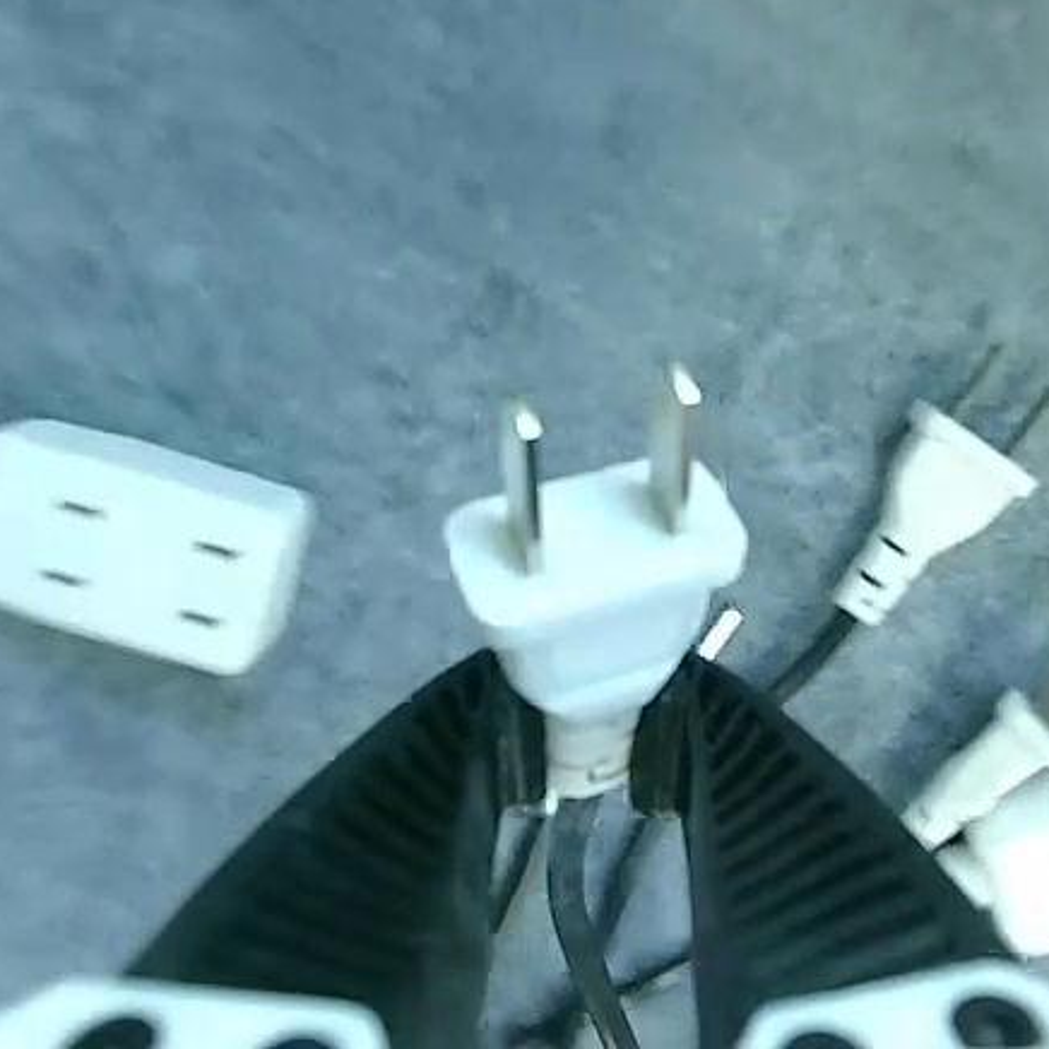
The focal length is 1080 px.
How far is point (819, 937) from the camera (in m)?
0.09
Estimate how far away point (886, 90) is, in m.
0.18
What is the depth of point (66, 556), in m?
0.17
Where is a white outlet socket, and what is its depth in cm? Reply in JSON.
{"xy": [121, 544], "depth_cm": 17.0}
